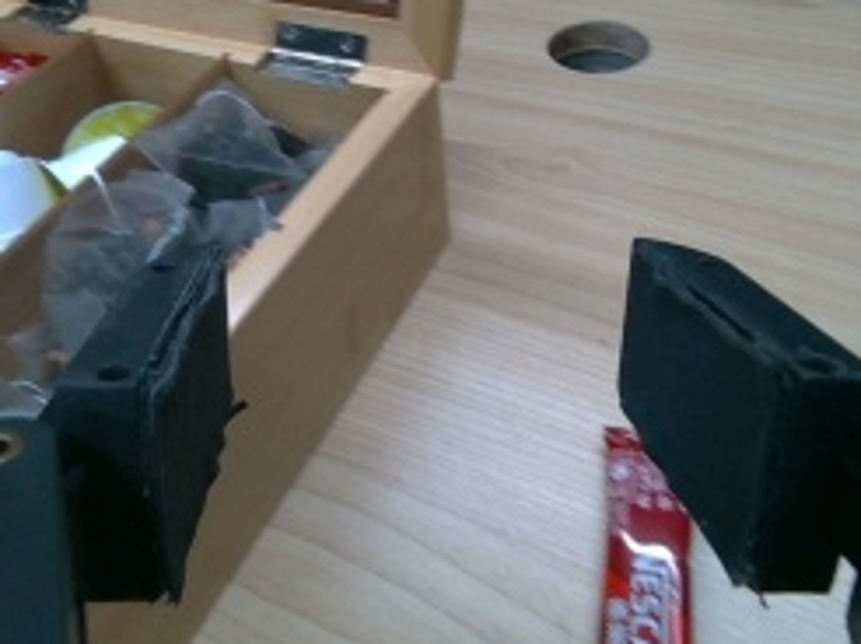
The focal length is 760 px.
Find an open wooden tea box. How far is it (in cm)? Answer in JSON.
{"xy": [376, 243], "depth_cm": 24.0}
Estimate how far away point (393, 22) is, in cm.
25.3
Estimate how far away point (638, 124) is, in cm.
33.3
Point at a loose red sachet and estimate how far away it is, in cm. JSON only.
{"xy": [645, 565], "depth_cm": 19.0}
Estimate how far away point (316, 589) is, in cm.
20.8
